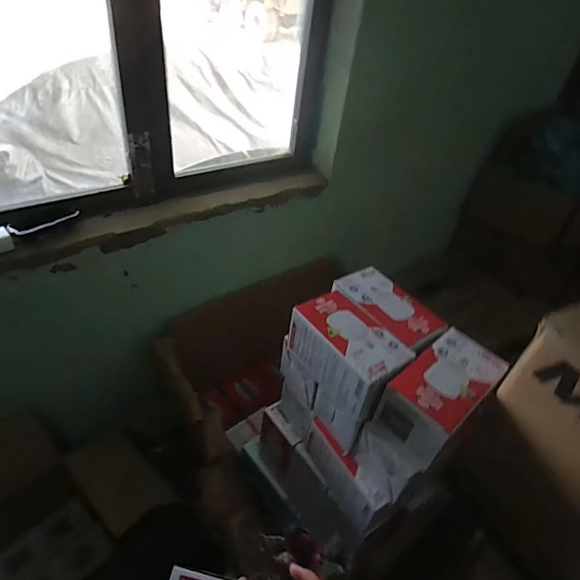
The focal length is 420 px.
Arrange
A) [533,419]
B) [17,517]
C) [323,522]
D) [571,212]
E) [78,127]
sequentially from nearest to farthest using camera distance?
[533,419]
[323,522]
[17,517]
[571,212]
[78,127]

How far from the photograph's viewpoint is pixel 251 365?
1166mm

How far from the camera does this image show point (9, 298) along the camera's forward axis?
0.71 metres

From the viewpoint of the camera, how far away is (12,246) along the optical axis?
27.57 inches

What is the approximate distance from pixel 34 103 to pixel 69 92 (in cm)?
19.1

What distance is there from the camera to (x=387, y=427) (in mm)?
506

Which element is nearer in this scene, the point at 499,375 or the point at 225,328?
the point at 499,375

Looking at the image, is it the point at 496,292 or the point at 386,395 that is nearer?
the point at 386,395

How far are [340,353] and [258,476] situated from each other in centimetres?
43.6

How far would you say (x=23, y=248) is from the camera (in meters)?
0.71

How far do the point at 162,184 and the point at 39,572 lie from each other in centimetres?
83.5

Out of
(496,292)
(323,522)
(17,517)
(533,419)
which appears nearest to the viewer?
(533,419)

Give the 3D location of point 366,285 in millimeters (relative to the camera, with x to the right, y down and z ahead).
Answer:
(113, -6, 612)

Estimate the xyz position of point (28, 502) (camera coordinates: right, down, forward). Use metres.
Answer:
(-0.520, 0.423, 0.827)

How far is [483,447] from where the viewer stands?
54.6cm

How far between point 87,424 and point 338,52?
96.8 centimetres

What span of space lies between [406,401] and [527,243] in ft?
4.26

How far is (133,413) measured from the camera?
94.6 cm

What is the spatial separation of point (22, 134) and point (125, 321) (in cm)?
202.8

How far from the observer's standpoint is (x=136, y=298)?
87.9cm

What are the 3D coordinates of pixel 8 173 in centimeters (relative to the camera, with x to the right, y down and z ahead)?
(-140.4, -58.4, 208.0)

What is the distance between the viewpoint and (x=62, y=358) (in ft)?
2.70

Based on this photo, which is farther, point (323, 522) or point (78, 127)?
point (78, 127)
